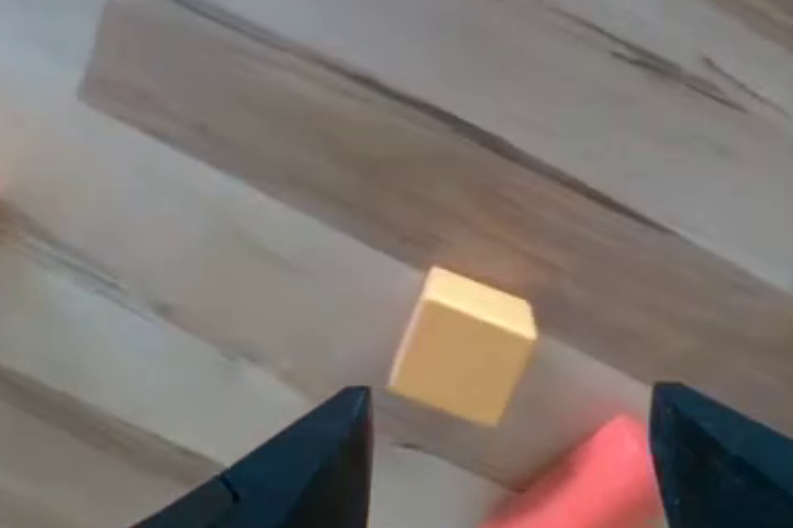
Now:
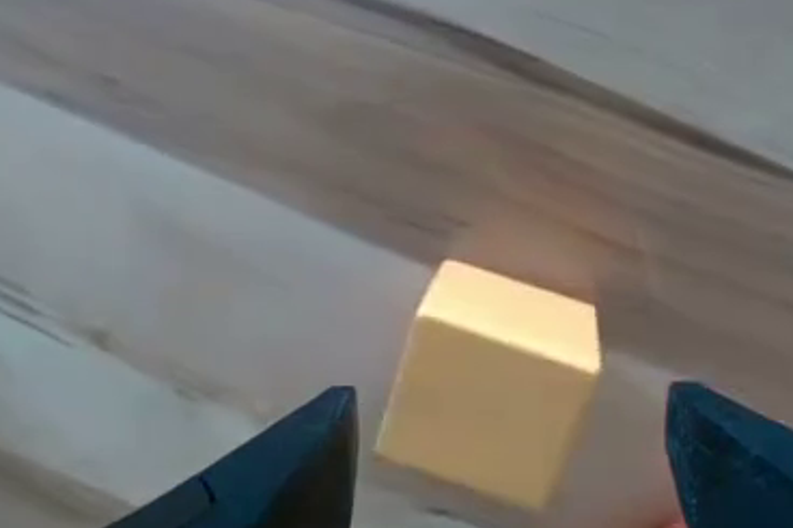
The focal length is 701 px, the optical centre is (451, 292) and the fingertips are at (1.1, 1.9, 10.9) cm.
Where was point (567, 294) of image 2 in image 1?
[510, 292]
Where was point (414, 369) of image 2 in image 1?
[419, 333]
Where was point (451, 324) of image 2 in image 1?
[447, 305]
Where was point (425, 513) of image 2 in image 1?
[398, 447]
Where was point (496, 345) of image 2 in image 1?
[475, 319]
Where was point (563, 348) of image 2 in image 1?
[514, 322]
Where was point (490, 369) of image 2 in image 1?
[470, 334]
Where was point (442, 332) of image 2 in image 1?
[441, 310]
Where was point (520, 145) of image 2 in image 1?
[486, 194]
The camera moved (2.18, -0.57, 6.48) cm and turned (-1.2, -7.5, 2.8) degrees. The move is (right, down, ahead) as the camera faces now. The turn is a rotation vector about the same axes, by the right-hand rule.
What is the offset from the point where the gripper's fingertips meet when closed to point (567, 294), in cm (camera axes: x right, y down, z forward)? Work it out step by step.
In image 1: (510, 292)
Lens distortion: small
Corrected for the turn = (510, 292) rotated by (1.2, 7.5, -2.8) degrees = (604, 272)
Disparity in x = 604 - 567 = 37 px
Pixels from centre = 604 - 451 = 153 px
Depth = (focal length × move right - pixels from centre × move ahead) / disparity = (701 × 2.18 - 153 × 6.48) / 37 = (1528.18 - 991.44) / 37 = 536.74 / 37 = 14.5 cm
Right of the camera = (x - centre x) × depth / focal length = (567 - 451) × 14.5 / 701 = 2.4 cm
Down from the camera = (y - centre y) × depth / focal length = (294 - 292) × 14.5 / 701 = 0.0 cm
From the fingertips = (right, down, depth) - fingertips = (2.4, 0.0, 14.5) - (1.1, 1.9, 10.9) = (1.3, -1.9, 3.6) cm
Between the fingers? no
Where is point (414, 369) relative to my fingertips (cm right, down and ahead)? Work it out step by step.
In image 1: (419, 333)
Lens distortion: small
Corrected for the turn = (419, 333) rotated by (1.2, 7.5, -2.8) degrees = (513, 318)
Disparity in x = 513 - 414 = 99 px
Pixels from centre = 513 - 451 = 62 px
Depth = (focal length × move right - pixels from centre × move ahead) / disparity = (701 × 2.18 - 62 × 6.48) / 99 = (1528.18 - 401.76) / 99 = 1126.42 / 99 = 11.4 cm
Right of the camera = (x - centre x) × depth / focal length = (414 - 451) × 11.4 / 701 = -0.6 cm
Down from the camera = (y - centre y) × depth / focal length = (369 - 292) × 11.4 / 701 = 1.3 cm
From the fingertips = (right, down, depth) - fingertips = (-0.6, 1.3, 11.4) - (1.1, 1.9, 10.9) = (-1.7, -0.6, 0.5) cm
Between the fingers? maybe
